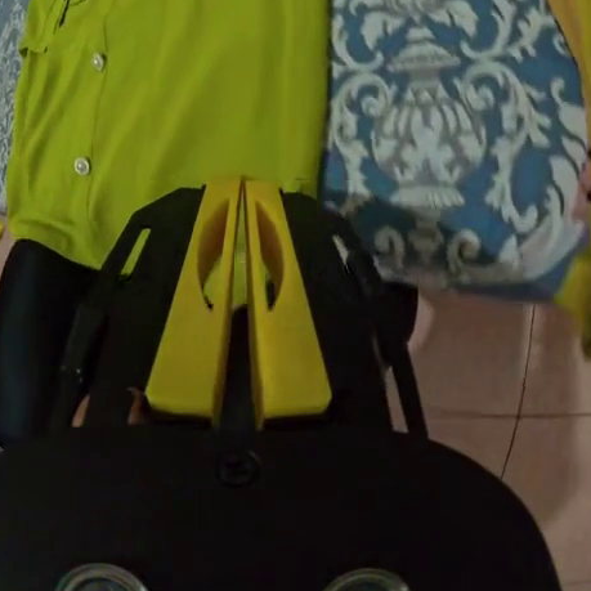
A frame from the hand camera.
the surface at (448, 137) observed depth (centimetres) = 23.7
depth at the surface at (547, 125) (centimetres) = 20.4
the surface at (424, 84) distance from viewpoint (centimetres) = 23.4
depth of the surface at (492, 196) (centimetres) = 23.4
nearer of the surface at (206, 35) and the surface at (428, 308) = surface at (206, 35)
